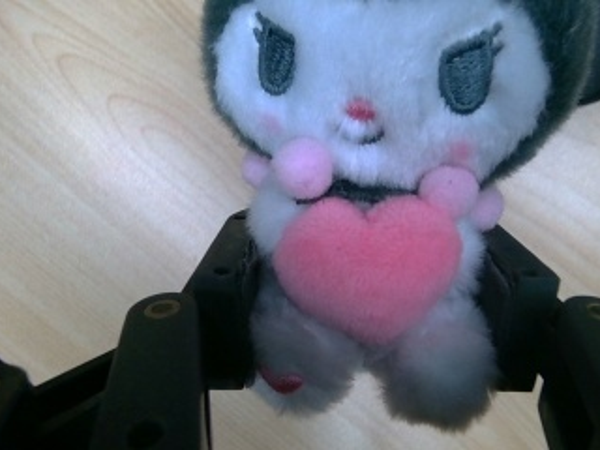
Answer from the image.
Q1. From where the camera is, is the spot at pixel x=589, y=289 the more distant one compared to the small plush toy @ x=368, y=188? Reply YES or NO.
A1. YES

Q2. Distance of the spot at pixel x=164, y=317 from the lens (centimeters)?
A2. The camera is 6.6 cm from the spot at pixel x=164, y=317.

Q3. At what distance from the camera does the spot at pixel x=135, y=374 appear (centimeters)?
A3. Looks like 5.5 cm.

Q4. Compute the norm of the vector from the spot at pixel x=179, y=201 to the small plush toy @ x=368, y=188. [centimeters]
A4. It's about 15.0 cm.

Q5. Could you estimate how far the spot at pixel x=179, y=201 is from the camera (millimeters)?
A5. Around 197 mm.

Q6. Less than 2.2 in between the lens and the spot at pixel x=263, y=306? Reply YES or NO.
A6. NO

